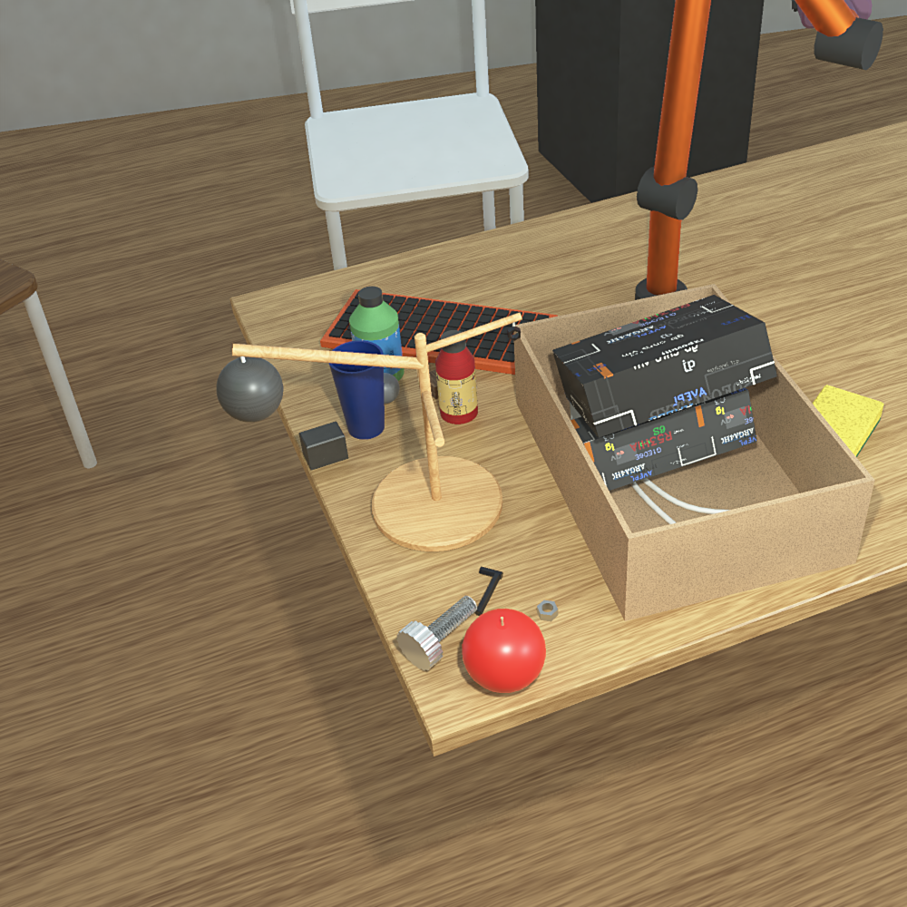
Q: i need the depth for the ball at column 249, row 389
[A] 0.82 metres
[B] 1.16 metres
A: B
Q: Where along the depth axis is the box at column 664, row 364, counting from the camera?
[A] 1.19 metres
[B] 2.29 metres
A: A
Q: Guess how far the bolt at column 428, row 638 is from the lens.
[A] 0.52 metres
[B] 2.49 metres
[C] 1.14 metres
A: C
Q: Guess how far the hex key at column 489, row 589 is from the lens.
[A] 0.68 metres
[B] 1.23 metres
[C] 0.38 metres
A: B
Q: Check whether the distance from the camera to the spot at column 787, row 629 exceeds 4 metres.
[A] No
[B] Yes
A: A
